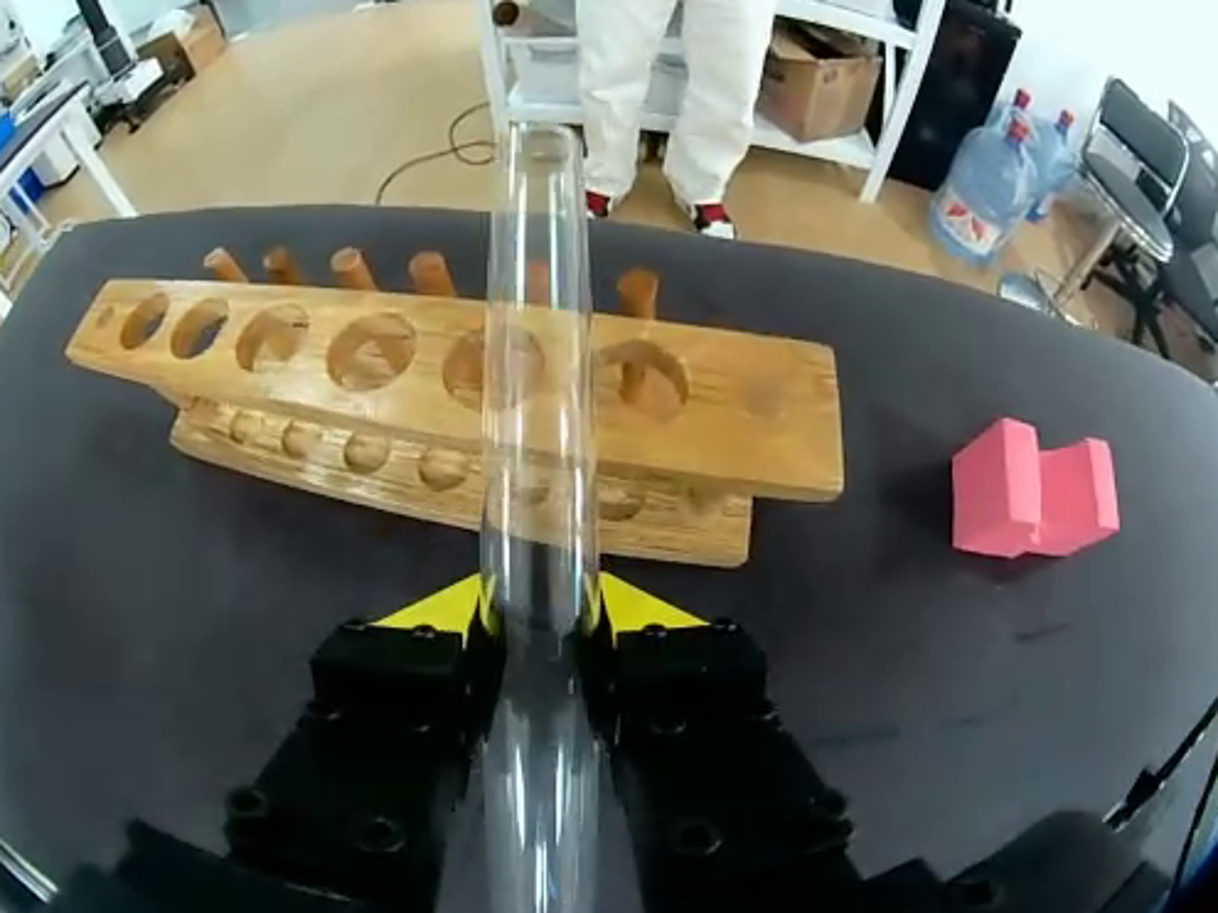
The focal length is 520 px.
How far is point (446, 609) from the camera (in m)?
0.089
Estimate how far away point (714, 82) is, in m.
0.899
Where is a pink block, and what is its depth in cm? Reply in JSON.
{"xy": [995, 468], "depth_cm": 14.0}
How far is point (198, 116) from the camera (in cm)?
200.4
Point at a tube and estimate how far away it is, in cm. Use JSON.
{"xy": [535, 537], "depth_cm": 8.8}
